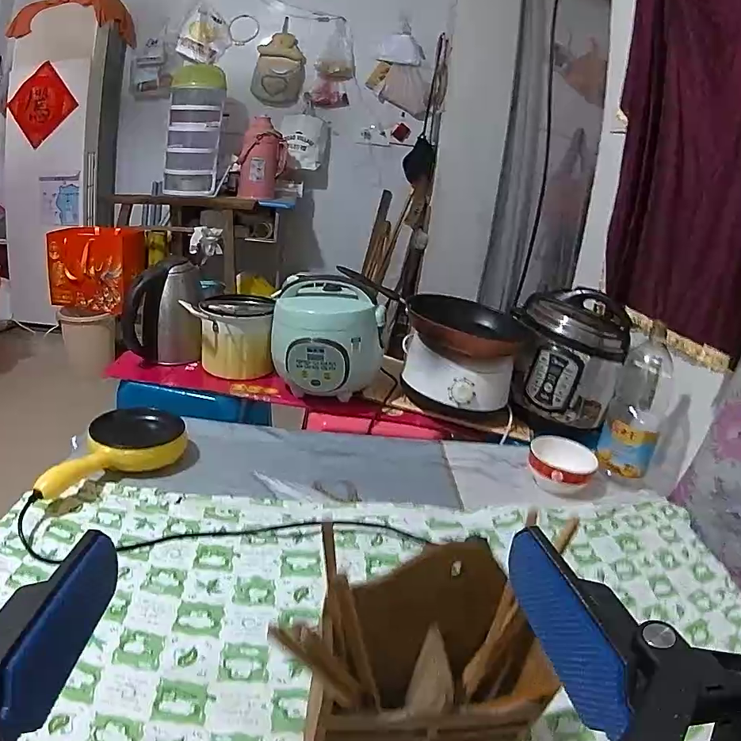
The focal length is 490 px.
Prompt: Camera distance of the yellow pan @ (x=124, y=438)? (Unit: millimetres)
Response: Around 659 millimetres.

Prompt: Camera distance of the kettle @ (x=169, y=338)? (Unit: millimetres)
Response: Around 1003 millimetres.

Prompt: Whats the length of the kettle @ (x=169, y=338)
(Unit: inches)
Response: Around 8.7 inches, longest side.

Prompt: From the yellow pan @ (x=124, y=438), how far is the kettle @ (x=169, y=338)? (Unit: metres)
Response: Looks like 0.392 metres.

